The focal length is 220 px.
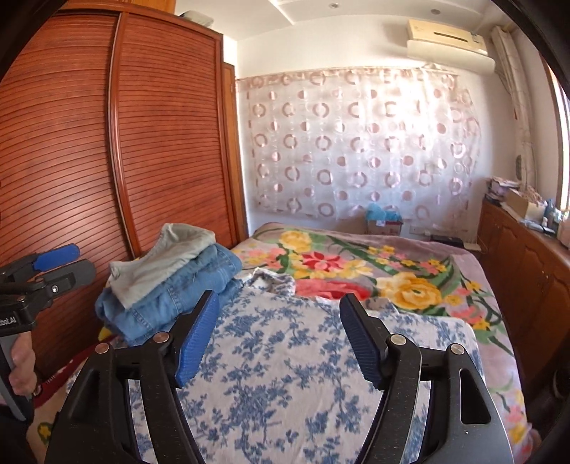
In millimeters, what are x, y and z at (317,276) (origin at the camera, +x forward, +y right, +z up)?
(998, 181, -184)

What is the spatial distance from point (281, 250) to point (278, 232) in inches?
8.07

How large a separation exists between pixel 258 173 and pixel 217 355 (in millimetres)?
2093

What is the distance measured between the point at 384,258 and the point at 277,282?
1.992 ft

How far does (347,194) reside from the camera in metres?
1.929

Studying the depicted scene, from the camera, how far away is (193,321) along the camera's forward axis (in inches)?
3.46

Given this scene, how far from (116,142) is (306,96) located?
1685 mm

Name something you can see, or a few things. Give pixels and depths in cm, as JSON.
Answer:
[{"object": "floral blanket", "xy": [392, 271], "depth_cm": 97.2}, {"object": "wardrobe", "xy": [160, 143], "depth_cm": 82.2}]

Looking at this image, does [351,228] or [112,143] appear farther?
[351,228]

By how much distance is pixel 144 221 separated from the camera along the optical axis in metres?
0.809

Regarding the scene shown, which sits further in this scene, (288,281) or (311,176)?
(311,176)

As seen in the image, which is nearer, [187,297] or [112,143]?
[187,297]

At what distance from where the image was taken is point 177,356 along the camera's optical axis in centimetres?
6.7

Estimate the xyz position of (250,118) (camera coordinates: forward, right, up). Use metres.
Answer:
(2.016, -0.296, 1.214)

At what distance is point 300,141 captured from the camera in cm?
191.9

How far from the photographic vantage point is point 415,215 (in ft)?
5.571

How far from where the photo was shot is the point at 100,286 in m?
0.647

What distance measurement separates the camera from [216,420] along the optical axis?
0.683ft
